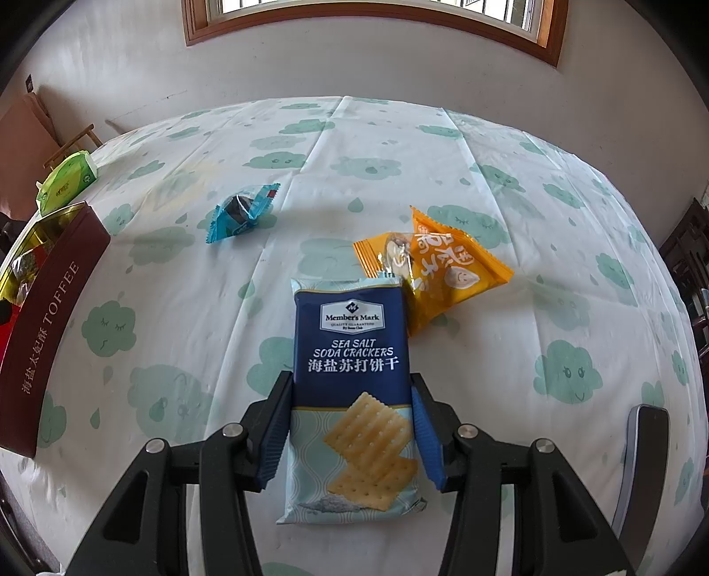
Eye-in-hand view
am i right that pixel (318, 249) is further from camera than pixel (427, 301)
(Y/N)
Y.

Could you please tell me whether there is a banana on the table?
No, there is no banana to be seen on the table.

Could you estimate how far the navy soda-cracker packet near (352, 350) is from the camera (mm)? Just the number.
117

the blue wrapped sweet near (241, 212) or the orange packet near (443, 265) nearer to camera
orange packet

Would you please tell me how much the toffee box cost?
I'm sorry, but I can't tell the price of the toffee box from this photo.

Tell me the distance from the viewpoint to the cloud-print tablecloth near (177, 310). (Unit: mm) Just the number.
146

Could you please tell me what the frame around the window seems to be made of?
The window frame seems to be made of brown wood.

